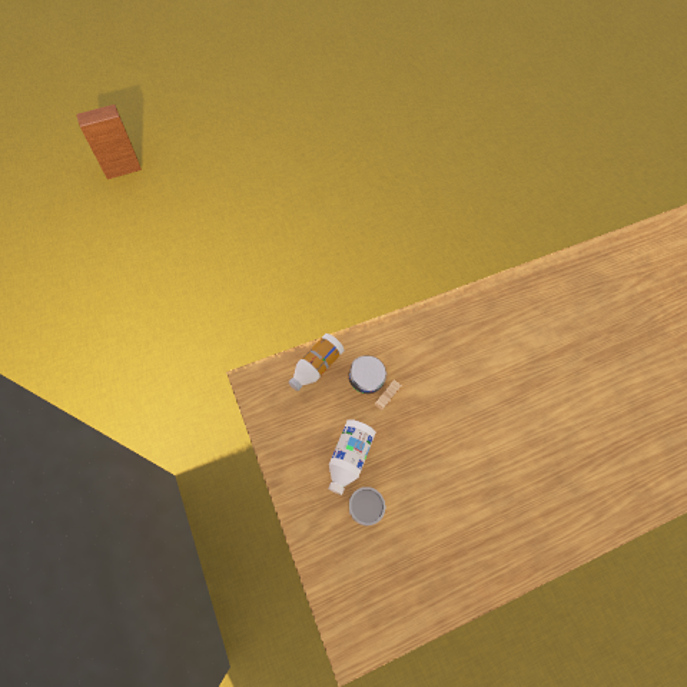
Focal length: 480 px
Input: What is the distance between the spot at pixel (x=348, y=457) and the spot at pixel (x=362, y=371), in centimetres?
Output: 20.3
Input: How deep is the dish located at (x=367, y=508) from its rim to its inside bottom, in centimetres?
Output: 1.9
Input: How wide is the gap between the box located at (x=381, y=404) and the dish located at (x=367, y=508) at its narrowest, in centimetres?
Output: 17.3
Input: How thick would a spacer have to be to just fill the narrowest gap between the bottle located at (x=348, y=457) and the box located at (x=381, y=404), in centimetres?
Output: 6.2
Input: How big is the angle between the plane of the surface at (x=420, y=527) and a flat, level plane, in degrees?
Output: 0
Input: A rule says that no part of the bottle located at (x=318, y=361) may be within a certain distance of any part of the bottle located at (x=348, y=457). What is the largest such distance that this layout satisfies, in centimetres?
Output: 11.3
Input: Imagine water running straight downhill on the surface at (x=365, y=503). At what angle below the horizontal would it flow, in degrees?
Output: 0
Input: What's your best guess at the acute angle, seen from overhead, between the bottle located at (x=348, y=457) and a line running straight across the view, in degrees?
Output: 68
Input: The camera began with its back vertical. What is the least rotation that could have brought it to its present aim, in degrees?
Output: 66
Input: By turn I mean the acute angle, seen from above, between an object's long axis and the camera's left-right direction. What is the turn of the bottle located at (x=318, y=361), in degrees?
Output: 50
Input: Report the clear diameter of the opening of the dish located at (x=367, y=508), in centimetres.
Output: 6.6
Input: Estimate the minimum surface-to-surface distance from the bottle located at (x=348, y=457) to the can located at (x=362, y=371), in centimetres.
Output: 8.0
